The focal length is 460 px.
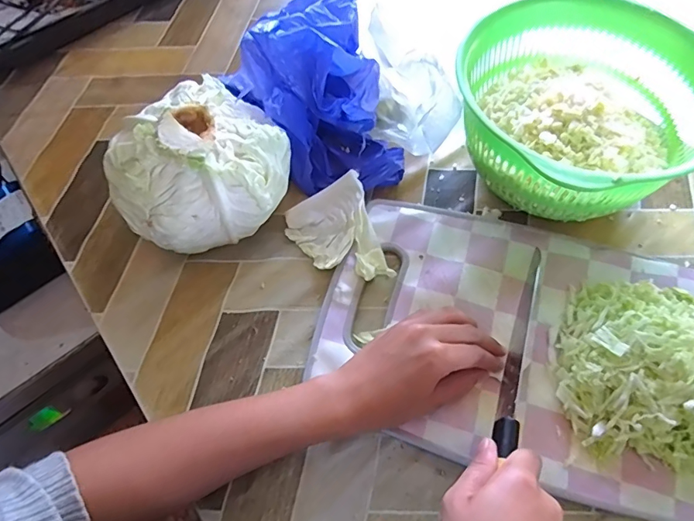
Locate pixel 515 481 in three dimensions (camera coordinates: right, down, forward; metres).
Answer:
(0.097, 0.127, 0.263)

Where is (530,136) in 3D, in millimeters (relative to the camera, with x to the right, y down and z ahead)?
(160, -107, 396)

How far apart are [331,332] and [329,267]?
0.06 m

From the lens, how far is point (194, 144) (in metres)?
0.37

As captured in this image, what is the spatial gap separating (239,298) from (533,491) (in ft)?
0.92

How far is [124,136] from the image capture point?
389 millimetres

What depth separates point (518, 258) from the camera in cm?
41.8

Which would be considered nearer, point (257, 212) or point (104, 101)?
point (257, 212)

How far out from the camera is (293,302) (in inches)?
16.53

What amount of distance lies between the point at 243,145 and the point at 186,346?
0.599 ft

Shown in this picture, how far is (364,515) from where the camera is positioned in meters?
0.34

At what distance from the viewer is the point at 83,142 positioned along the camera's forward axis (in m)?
0.52

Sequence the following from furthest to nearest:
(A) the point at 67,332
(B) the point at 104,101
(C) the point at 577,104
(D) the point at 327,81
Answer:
(A) the point at 67,332 → (B) the point at 104,101 → (D) the point at 327,81 → (C) the point at 577,104

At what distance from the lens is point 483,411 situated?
14.16 inches

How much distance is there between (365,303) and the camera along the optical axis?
16.42 inches

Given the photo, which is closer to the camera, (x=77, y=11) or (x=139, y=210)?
(x=139, y=210)

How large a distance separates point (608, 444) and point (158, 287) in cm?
39.8

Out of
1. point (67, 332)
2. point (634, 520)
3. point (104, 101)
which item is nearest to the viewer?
point (634, 520)

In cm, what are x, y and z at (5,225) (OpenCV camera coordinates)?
(-43.9, -4.5, 58.5)

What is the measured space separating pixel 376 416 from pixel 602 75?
406 millimetres

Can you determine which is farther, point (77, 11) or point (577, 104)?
point (77, 11)

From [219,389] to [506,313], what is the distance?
0.835 ft

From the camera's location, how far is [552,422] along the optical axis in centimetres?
35.5
